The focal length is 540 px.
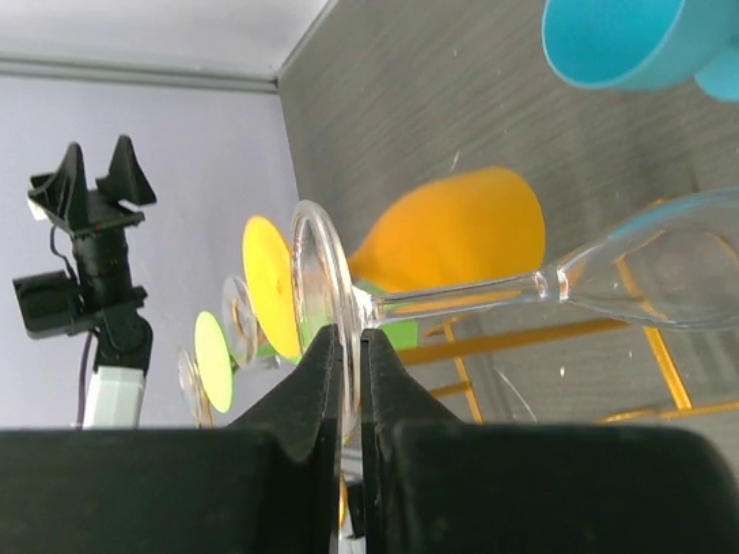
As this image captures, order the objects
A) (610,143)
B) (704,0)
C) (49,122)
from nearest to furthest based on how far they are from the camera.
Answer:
(704,0)
(610,143)
(49,122)

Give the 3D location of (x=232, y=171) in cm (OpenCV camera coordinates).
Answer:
(-26.1, -20.1, 101.5)

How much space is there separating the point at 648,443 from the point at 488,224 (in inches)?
11.26

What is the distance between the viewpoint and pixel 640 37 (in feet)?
1.136

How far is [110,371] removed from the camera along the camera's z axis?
0.574 meters

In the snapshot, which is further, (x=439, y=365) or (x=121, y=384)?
(x=439, y=365)

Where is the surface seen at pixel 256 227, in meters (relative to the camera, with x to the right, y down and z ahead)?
(-0.059, -0.026, 0.279)

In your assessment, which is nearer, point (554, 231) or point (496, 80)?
point (554, 231)

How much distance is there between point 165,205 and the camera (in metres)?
0.939

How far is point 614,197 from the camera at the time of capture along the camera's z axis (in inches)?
18.71

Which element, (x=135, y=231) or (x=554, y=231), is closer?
(x=554, y=231)

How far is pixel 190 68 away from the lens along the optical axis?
97.9 cm

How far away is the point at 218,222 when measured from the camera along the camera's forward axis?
98.3 centimetres

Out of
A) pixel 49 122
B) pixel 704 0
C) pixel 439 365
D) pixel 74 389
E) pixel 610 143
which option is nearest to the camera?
pixel 704 0

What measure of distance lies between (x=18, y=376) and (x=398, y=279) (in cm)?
73.9

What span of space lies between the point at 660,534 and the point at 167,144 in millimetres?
1040

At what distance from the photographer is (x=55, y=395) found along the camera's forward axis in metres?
0.801

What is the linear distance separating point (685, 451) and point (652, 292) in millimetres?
164

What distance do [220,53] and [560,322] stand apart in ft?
2.527

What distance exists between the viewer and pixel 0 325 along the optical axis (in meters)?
0.782

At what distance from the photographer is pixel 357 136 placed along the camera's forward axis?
2.683ft

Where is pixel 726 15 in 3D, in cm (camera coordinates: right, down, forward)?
(19.2, -14.1, 28.8)

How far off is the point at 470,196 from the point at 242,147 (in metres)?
0.808
